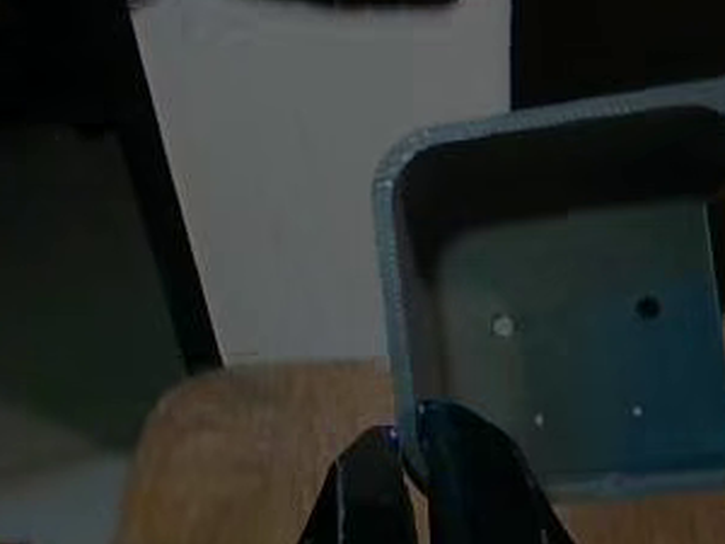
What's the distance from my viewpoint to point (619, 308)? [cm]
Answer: 12.7 cm.
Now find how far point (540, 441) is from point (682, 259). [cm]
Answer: 3.0 cm.
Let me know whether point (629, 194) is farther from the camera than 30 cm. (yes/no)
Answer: No.
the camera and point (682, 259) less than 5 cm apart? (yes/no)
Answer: No.
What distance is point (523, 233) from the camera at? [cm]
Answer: 12.9 cm.
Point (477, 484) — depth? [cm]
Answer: 8.8 cm.
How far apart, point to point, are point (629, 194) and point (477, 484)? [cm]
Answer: 5.5 cm.
